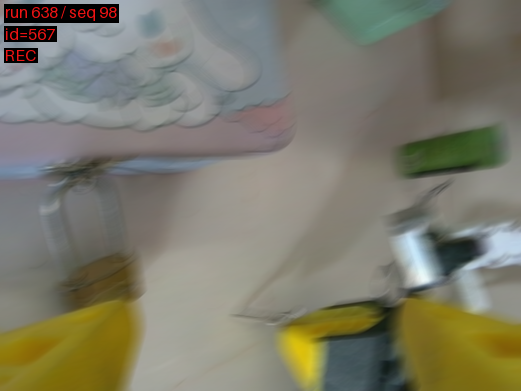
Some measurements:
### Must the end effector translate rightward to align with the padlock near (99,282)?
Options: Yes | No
No

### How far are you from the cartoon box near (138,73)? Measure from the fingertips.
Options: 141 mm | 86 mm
86 mm

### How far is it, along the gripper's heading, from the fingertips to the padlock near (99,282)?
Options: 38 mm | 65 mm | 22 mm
38 mm

